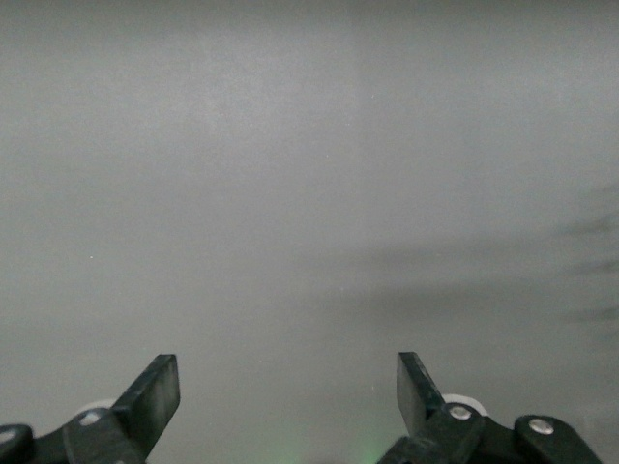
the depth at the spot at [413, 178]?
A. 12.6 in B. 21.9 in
B. 21.9 in
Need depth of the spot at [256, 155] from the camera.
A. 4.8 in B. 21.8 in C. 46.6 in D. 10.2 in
B. 21.8 in
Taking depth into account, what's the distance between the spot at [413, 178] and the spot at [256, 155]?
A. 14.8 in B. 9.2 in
B. 9.2 in
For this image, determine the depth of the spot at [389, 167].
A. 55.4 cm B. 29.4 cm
A. 55.4 cm
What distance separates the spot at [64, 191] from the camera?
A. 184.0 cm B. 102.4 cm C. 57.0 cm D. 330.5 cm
C. 57.0 cm
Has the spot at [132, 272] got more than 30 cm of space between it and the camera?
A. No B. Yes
B. Yes
